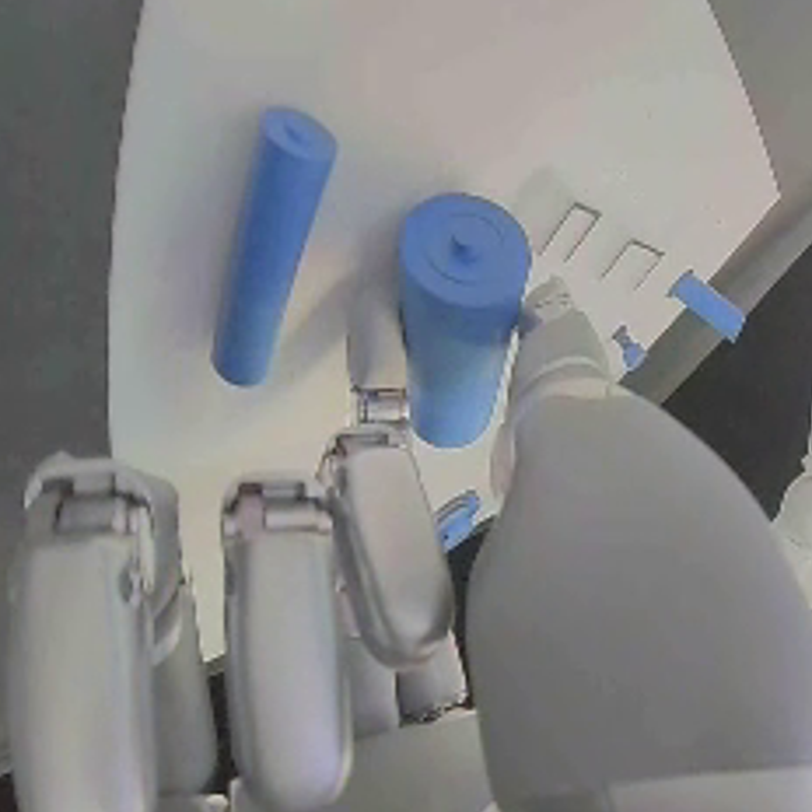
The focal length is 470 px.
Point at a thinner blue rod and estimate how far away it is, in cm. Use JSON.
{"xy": [278, 246], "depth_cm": 7.7}
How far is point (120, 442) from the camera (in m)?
0.105
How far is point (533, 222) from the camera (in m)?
0.145
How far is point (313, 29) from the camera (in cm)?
6.6
